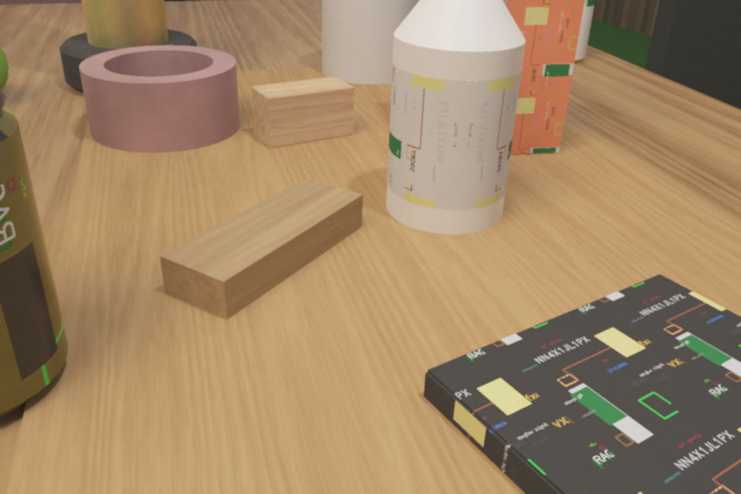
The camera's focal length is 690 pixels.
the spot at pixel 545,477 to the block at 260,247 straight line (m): 0.166
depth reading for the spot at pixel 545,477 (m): 0.215
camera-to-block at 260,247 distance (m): 0.321
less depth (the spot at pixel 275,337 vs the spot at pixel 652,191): spot at pixel 275,337
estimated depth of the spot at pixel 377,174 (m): 0.451
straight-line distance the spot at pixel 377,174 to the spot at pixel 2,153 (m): 0.264
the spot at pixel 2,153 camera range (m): 0.216
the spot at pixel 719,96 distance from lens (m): 2.063
